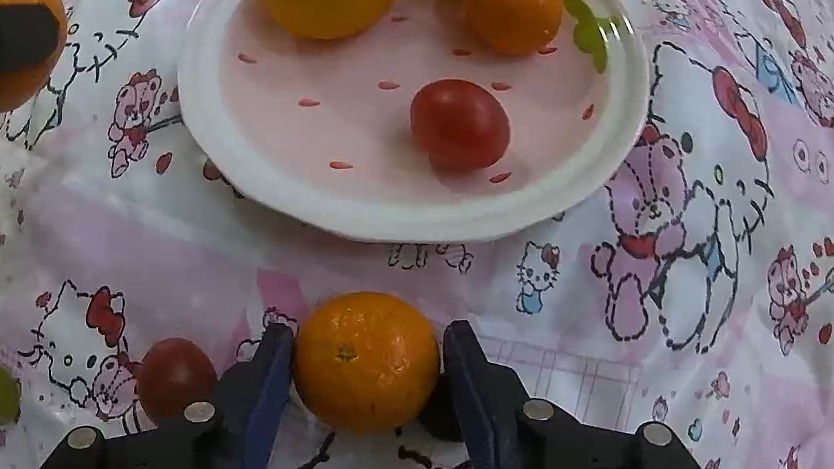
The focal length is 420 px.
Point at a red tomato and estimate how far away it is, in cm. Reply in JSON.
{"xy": [458, 122], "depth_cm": 12.8}
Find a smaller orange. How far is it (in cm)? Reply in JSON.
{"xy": [364, 362], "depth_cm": 10.4}
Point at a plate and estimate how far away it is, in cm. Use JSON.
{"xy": [301, 122], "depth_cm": 16.4}
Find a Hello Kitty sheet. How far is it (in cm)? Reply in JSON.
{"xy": [88, 259], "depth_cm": 14.9}
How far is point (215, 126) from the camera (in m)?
0.144
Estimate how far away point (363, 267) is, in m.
0.140
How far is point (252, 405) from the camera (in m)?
0.081
